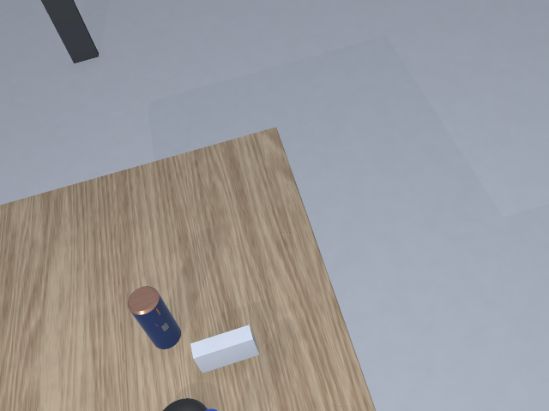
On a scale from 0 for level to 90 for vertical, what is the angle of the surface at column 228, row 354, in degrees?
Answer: 90 deg
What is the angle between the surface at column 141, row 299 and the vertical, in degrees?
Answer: 90 deg
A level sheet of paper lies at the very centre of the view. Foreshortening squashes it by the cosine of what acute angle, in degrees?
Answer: 41 deg
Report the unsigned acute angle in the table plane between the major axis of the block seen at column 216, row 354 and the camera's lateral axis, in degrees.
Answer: 15 deg
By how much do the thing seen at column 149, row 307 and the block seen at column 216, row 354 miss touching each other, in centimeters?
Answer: 5.3 cm
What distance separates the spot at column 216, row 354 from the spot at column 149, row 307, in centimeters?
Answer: 13.5 cm
